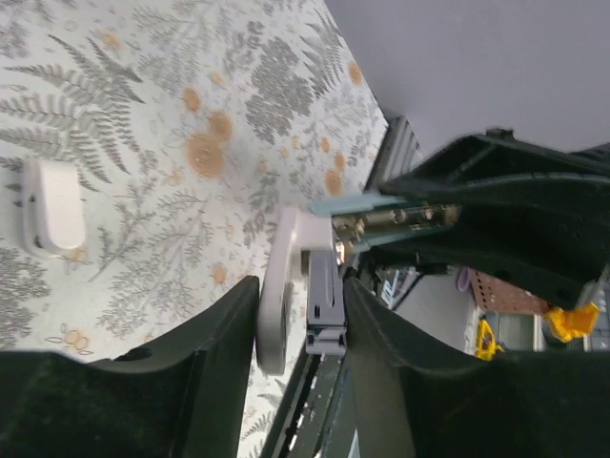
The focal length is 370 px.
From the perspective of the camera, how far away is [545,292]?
0.700 ft

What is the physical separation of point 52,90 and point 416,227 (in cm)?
27.7

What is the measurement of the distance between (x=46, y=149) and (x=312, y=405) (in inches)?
15.15

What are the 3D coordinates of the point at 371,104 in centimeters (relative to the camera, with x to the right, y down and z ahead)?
(11.4, -23.0, 65.8)

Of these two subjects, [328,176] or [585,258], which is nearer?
[585,258]

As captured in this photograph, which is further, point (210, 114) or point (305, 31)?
point (305, 31)

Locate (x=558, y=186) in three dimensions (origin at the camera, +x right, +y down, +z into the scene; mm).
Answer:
(130, -25, 190)

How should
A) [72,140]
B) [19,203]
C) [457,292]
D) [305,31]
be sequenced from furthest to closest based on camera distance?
1. [457,292]
2. [305,31]
3. [72,140]
4. [19,203]

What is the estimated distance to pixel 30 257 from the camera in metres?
0.25

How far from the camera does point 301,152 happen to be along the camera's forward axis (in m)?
0.49

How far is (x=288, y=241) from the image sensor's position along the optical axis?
0.538 ft

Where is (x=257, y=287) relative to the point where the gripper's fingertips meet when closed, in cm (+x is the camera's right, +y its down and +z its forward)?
(-1.5, 0.2, -0.8)

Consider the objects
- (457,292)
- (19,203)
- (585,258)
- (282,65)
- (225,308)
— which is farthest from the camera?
(457,292)

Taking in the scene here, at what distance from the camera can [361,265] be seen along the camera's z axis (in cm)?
56.7

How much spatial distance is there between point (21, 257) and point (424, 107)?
0.70 meters

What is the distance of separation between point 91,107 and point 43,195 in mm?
97

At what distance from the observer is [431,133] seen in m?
0.78

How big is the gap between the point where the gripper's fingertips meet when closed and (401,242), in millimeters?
104

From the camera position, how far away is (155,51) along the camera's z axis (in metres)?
0.34

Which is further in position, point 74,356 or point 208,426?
point 74,356

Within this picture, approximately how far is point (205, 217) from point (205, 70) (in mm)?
154

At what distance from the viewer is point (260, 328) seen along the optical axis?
126mm

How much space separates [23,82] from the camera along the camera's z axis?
25.6cm

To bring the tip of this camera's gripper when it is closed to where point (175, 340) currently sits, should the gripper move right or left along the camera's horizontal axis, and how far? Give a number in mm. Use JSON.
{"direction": "left", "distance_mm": 26}

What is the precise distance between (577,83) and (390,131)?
0.31 metres

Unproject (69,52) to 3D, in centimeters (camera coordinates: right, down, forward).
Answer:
(-18.2, -13.9, 28.1)

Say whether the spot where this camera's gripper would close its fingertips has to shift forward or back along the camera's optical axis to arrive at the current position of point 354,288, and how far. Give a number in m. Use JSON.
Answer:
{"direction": "back", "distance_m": 0.023}
